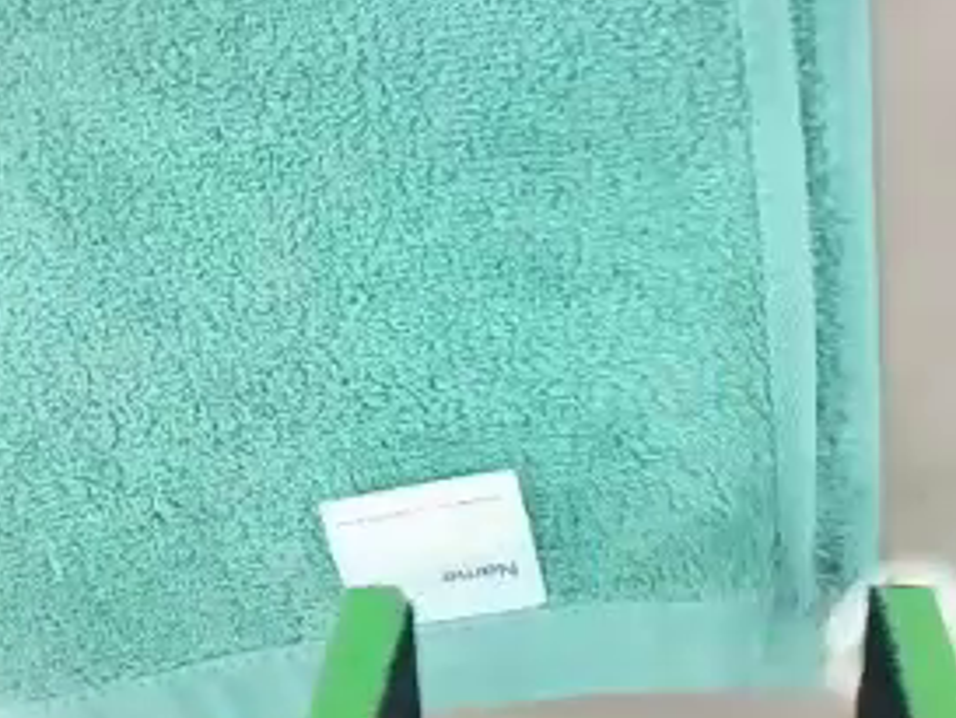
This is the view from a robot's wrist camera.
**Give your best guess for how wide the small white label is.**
3.5 centimetres

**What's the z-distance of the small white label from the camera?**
22.0 centimetres

